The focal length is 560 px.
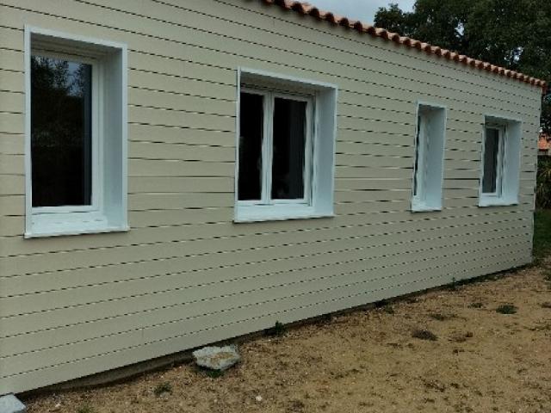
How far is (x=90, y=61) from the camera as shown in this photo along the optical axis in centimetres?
427

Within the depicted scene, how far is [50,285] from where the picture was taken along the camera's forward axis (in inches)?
156

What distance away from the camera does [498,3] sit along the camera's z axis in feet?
62.7

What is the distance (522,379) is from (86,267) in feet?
12.2

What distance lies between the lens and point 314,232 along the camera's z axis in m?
6.02

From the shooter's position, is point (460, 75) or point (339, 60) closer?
point (339, 60)

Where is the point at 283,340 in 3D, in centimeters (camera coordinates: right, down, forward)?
(8, 133, 559)

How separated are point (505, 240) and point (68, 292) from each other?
7.71 m

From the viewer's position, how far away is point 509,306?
7.32 m

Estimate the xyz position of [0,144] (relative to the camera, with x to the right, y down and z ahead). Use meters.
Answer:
(-1.79, -0.41, 3.65)

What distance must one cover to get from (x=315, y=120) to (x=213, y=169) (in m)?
1.66

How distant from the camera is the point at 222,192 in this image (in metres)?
5.07

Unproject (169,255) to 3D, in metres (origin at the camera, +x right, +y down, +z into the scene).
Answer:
(-0.89, 0.41, 4.70)

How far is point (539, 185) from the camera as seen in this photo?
811 inches

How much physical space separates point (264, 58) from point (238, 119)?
0.66 metres

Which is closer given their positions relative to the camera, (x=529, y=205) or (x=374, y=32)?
(x=374, y=32)

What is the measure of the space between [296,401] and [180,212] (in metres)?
1.80

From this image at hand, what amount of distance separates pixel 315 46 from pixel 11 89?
10.4 ft

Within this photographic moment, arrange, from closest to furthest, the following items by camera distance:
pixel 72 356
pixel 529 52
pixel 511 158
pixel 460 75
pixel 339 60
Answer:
1. pixel 72 356
2. pixel 339 60
3. pixel 460 75
4. pixel 511 158
5. pixel 529 52

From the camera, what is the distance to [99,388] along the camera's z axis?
4.32 m

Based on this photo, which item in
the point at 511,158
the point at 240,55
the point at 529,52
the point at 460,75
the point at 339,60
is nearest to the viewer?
the point at 240,55

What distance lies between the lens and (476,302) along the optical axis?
752 cm

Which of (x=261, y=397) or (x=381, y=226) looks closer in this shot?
(x=261, y=397)
